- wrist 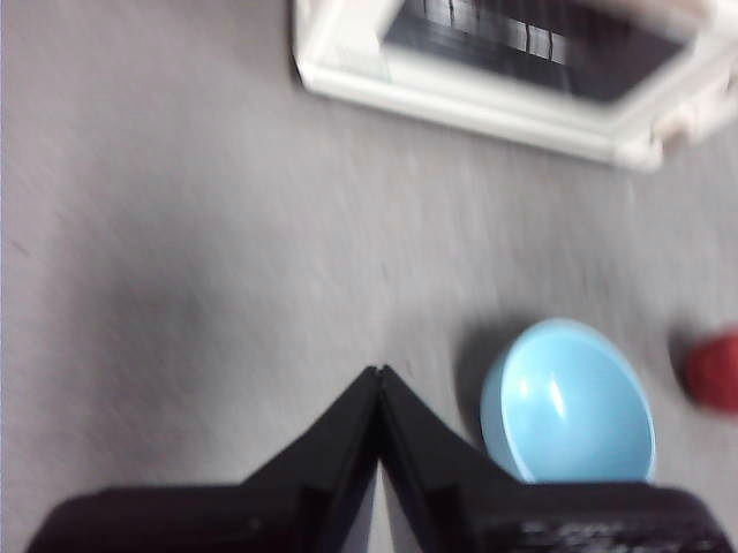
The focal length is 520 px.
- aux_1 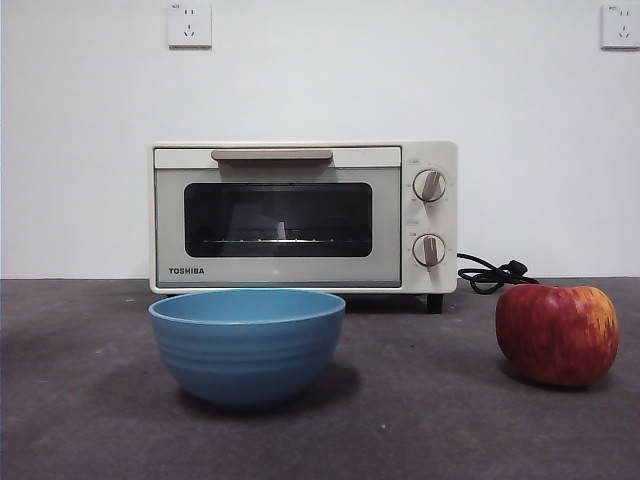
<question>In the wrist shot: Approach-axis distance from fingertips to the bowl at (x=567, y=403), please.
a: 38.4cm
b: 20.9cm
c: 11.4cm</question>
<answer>b: 20.9cm</answer>
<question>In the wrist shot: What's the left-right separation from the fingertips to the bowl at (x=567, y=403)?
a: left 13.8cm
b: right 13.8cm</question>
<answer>b: right 13.8cm</answer>
